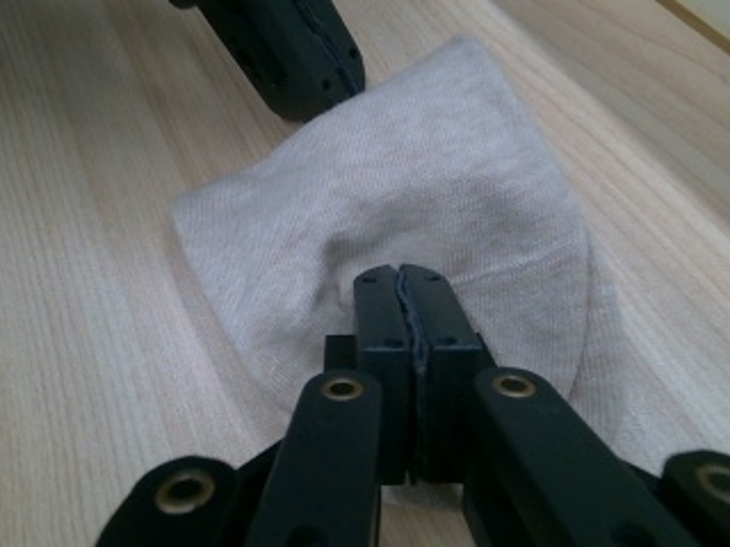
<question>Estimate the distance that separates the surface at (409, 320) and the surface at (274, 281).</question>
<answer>3 centimetres</answer>
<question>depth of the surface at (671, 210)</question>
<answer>13 centimetres</answer>
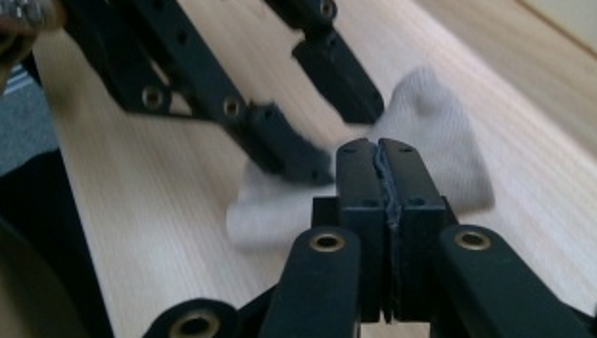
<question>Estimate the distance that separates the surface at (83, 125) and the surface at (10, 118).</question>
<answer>115 centimetres</answer>
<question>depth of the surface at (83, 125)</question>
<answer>22 centimetres</answer>
